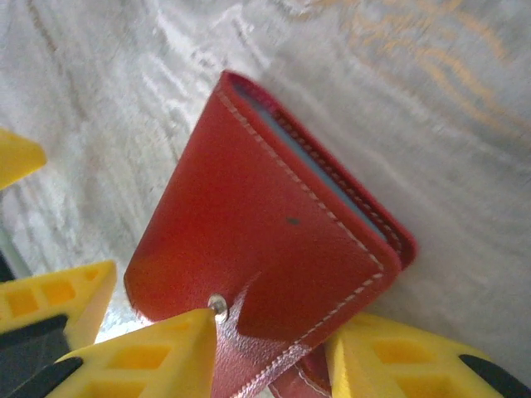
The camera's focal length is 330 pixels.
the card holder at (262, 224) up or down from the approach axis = up
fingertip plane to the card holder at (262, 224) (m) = 0.006
